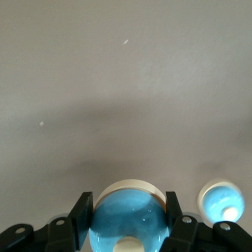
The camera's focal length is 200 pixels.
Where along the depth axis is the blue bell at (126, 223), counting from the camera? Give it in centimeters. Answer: 13.2 centimeters
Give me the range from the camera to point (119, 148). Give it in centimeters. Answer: 30.6 centimeters
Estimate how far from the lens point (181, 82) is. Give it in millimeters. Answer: 286 millimeters
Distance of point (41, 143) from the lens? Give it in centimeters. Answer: 31.0 centimeters
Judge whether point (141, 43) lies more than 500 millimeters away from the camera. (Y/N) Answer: N
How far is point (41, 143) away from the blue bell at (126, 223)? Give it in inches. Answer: 8.7 inches
